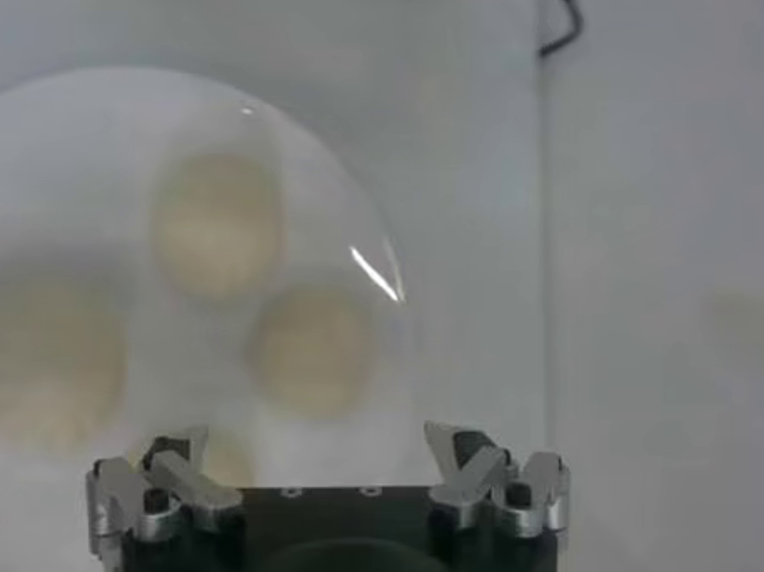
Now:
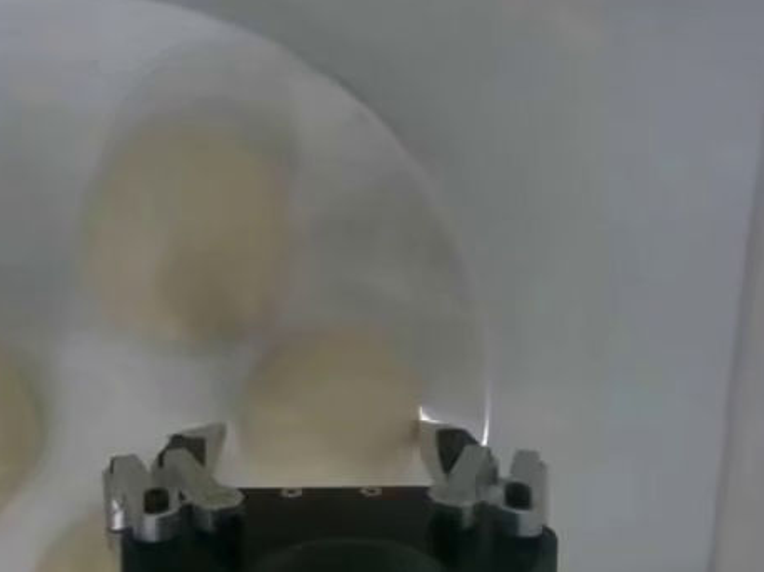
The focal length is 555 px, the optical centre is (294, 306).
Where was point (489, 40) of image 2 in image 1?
[381, 114]
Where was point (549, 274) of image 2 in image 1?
[431, 262]
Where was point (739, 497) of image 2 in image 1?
[558, 408]
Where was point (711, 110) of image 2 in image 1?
[508, 162]
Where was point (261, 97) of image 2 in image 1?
[257, 142]
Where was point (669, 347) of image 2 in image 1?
[505, 311]
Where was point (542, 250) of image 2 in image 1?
[425, 247]
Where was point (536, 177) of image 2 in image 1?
[416, 200]
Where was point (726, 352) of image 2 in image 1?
[537, 314]
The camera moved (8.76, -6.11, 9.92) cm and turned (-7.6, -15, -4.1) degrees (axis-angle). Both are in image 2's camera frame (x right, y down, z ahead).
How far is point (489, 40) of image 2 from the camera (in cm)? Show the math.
In image 1: (381, 114)
Lens distortion: small
With the camera's turn undone = (381, 114) rotated by (7.6, 15, 4.1) degrees = (570, 19)
Shift in x = 570 − 489 = 81 px
Pixels from centre = 570 − 294 = 276 px
Depth = (focal length × move right − pixels from centre × move ahead) ÷ shift = (555 × 8.76 − 276 × 9.92) ÷ 81 = (4861.8 − 2737.92) ÷ 81 = 2123.88 ÷ 81 = 26.2 cm
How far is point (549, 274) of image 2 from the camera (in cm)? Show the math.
In image 1: (431, 262)
Lens distortion: small
With the camera's turn undone = (431, 262) rotated by (7.6, 15, 4.1) degrees = (611, 194)
Shift in y = 194 − 274 = -80 px
Pixels from centre = 194 − 306 = -112 px
Depth = (focal length × move down − pixels from centre × move ahead) ÷ shift = (555 × (-6.11) − (-112) × 9.92) ÷ (-80) = (-3391.05 − (-1111.04)) ÷ (-80) = -2280.01 ÷ (-80) = 28.5 cm
